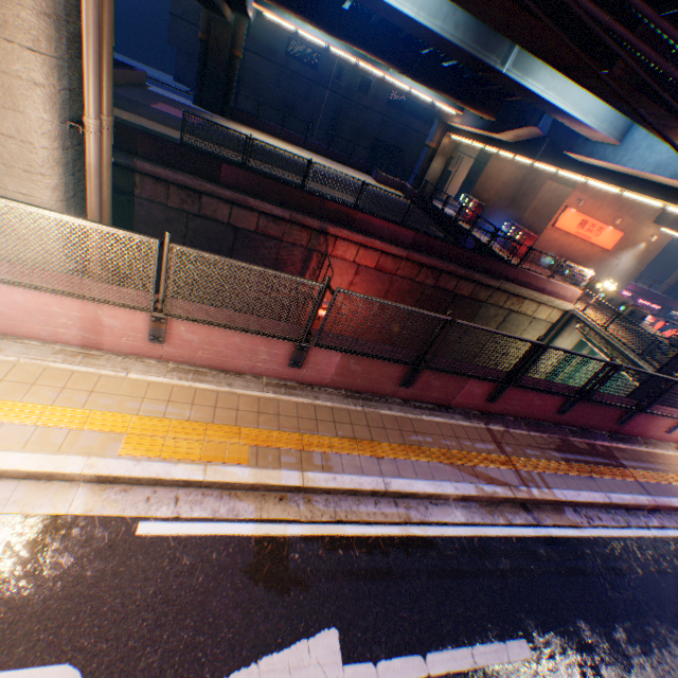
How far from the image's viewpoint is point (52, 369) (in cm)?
494

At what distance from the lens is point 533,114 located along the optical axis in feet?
69.6

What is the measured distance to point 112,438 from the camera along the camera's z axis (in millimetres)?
4473

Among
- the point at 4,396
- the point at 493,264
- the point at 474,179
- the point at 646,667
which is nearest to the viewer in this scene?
the point at 4,396

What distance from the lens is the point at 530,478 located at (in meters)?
6.92

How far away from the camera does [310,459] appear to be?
17.5ft

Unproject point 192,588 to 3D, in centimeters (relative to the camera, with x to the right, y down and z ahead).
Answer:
(-161, 273, 371)

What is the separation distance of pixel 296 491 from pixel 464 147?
51.9 metres

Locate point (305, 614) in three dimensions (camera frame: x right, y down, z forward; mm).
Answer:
(-384, 3175, 3900)

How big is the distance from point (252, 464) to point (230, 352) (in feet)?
6.50

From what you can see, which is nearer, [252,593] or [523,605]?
[252,593]

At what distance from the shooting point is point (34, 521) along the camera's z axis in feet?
12.0

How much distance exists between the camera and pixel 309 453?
17.8 ft

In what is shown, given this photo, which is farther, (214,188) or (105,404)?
(214,188)

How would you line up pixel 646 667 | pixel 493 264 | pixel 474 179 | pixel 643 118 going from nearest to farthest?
pixel 643 118 → pixel 646 667 → pixel 493 264 → pixel 474 179

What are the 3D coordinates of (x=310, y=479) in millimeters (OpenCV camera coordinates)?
(-419, 2096, 5062)

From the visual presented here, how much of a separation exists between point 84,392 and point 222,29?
110ft

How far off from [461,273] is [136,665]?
1827cm

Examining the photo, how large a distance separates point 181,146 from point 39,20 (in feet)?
32.2

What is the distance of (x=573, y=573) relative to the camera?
18.7 feet

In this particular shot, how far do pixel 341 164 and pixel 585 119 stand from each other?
77.0 feet

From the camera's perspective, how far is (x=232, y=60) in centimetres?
2806

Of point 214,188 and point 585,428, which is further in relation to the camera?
point 214,188
